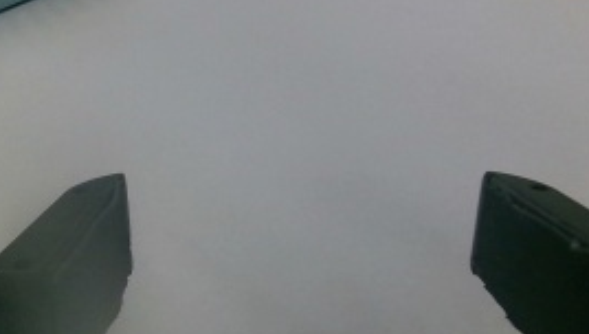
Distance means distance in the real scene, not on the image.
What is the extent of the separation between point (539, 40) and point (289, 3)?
15.1 cm

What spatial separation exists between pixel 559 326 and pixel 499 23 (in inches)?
10.05

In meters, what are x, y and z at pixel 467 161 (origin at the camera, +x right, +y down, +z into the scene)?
(0.074, -0.002, 0.211)

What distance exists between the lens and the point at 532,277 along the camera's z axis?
0.276 ft

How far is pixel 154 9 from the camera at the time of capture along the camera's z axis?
0.31m

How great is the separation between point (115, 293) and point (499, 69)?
0.24 metres

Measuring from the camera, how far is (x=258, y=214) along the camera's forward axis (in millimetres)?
190

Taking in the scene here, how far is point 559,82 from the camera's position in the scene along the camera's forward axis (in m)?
0.25

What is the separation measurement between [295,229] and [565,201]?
111 millimetres

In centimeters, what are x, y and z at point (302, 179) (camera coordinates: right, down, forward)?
(0.3, 0.5, 20.4)

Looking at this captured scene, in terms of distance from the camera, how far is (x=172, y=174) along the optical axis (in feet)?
0.67

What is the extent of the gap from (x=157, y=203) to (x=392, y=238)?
0.311ft

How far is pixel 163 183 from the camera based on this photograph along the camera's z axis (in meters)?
0.20

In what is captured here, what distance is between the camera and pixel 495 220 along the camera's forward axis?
93 millimetres

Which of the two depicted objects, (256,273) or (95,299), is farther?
(256,273)

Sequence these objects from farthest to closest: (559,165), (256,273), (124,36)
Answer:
(124,36), (559,165), (256,273)

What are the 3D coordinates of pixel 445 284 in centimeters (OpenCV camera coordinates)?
(5.2, 4.1, 16.9)

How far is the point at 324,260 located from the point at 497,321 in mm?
60

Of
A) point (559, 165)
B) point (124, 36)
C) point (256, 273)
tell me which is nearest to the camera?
point (256, 273)

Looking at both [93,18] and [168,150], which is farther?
[93,18]

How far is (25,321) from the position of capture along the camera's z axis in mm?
62

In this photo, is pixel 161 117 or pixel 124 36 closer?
pixel 161 117

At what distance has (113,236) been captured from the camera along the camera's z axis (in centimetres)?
8.5
